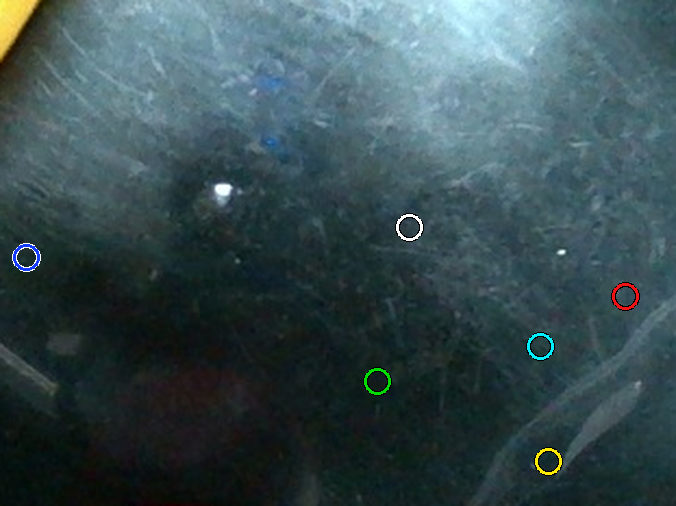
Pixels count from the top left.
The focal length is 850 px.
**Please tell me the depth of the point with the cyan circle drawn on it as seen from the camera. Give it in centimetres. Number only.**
17.9

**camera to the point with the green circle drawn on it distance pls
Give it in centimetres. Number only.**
18.0

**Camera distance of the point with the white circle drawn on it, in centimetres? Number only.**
17.2

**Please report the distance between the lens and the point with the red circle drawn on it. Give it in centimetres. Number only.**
17.7

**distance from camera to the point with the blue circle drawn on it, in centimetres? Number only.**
17.0

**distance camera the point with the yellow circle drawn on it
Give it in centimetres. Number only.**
18.6

